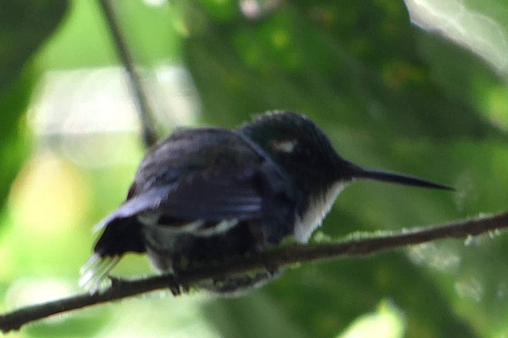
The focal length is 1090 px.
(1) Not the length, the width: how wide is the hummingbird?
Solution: 1.2in.
